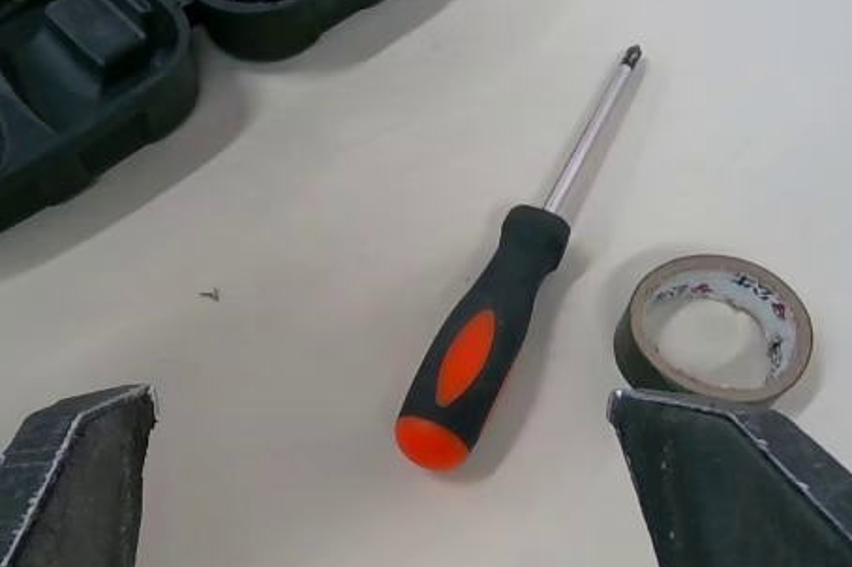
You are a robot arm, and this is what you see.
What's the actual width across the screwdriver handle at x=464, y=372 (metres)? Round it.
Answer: Approximately 0.02 m
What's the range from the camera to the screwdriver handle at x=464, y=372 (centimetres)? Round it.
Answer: Approximately 21 cm
